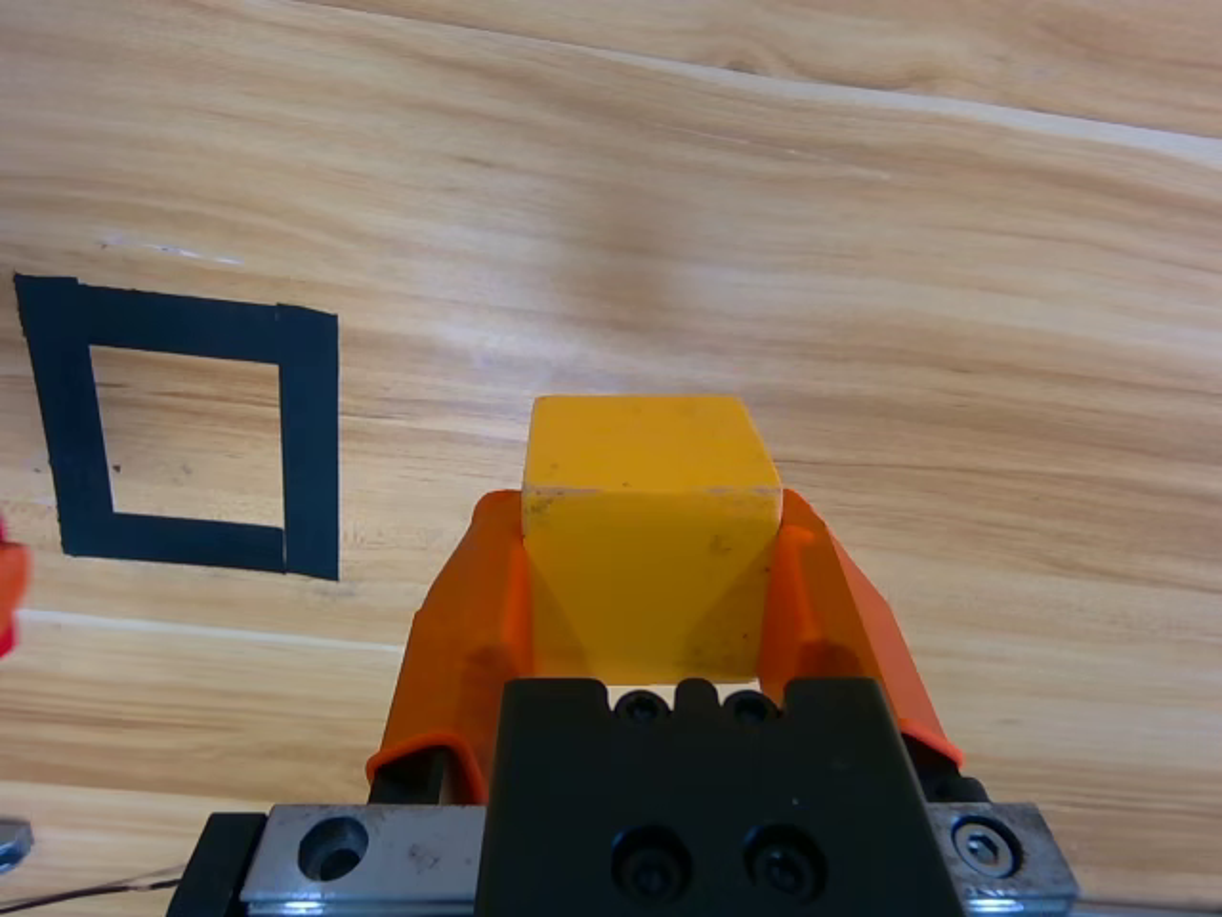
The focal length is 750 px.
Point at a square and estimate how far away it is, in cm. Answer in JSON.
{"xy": [308, 440], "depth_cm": 26.1}
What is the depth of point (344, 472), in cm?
26.7
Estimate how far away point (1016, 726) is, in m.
0.322
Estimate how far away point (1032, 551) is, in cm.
28.6
